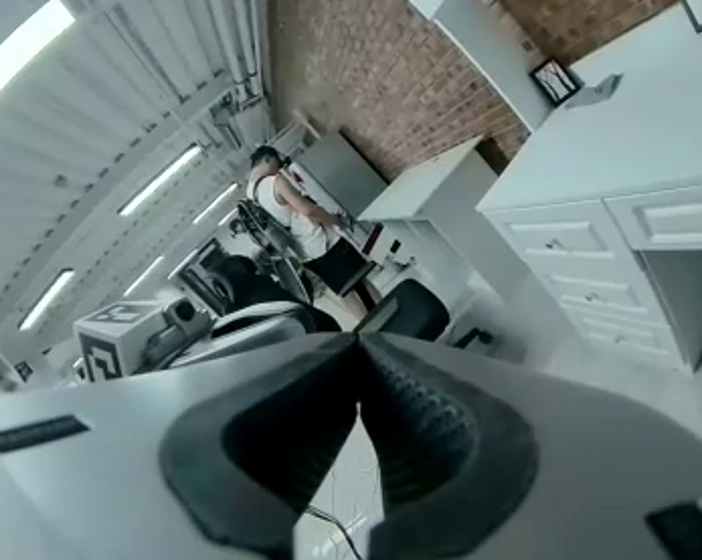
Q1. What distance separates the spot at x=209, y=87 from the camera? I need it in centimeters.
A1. The distance from the camera to the spot at x=209, y=87 is 279 cm.

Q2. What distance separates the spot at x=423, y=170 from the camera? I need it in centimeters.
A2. The distance from the camera to the spot at x=423, y=170 is 190 cm.

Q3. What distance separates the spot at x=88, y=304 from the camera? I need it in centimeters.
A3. The distance from the camera to the spot at x=88, y=304 is 403 cm.

